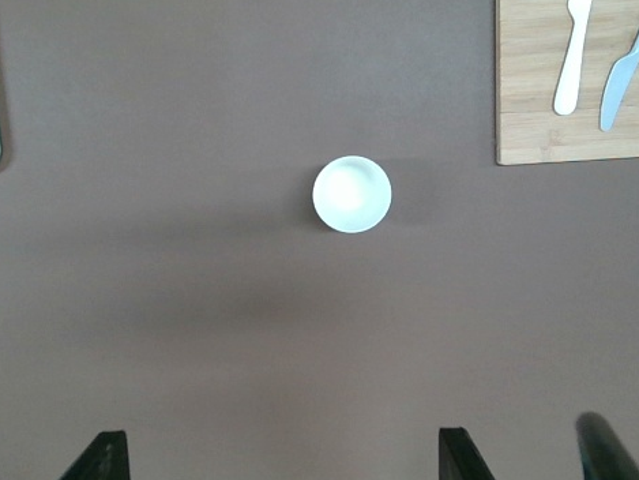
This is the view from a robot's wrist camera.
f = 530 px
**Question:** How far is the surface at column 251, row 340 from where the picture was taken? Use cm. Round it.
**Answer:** 64cm.

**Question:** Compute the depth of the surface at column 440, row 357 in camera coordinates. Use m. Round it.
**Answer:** 0.64m.

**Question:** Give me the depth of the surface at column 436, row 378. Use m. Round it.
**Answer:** 0.64m.

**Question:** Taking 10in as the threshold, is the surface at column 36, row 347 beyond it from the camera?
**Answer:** Yes.

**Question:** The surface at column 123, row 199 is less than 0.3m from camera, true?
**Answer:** No.

